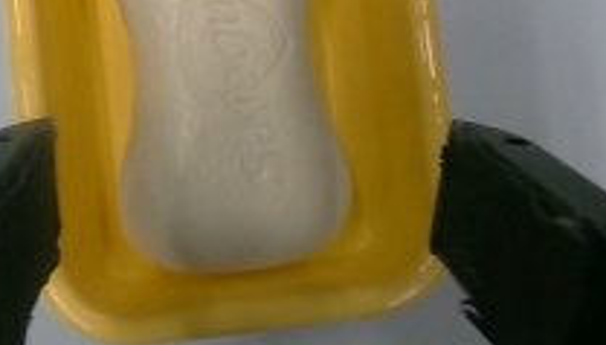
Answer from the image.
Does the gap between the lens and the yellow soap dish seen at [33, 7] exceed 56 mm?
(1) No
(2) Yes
(2) Yes

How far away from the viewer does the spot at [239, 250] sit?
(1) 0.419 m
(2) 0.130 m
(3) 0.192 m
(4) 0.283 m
(2) 0.130 m

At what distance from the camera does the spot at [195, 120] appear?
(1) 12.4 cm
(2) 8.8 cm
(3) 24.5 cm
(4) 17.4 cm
(1) 12.4 cm

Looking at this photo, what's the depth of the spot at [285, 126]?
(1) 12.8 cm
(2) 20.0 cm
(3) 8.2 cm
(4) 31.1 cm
(1) 12.8 cm

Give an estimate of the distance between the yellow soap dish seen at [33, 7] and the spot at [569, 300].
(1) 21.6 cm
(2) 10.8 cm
(2) 10.8 cm

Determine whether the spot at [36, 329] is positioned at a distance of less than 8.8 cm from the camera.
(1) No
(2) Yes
(1) No

